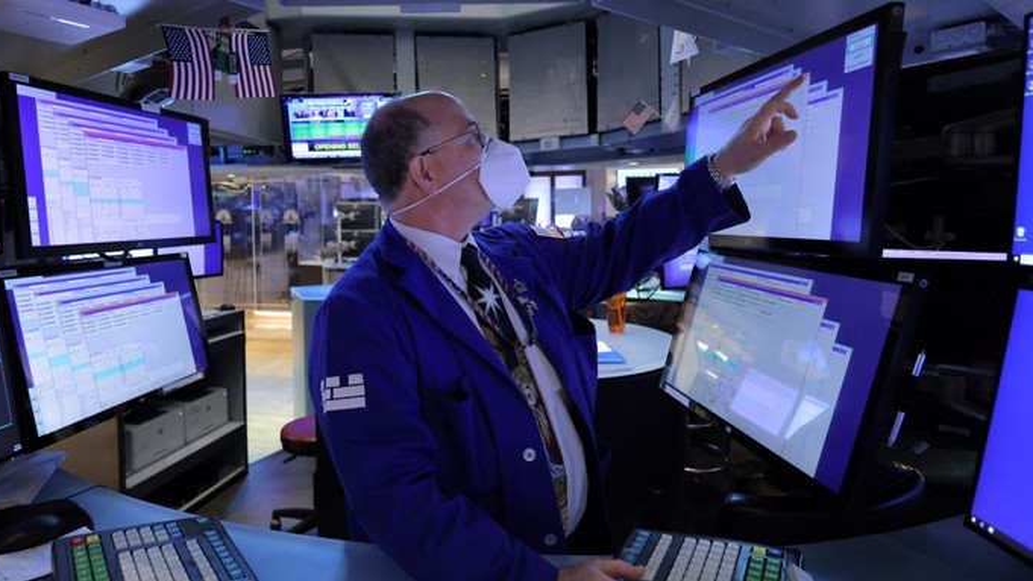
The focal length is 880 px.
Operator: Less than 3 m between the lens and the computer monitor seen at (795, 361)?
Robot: yes
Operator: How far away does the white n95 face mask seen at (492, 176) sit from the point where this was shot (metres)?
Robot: 1.54
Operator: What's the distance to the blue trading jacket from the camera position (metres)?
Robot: 1.29
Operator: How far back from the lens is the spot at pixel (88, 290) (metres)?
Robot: 1.46
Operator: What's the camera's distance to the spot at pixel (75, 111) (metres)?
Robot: 1.53
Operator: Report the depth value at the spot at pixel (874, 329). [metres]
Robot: 1.12
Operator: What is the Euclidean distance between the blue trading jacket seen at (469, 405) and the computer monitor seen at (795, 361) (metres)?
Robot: 0.47
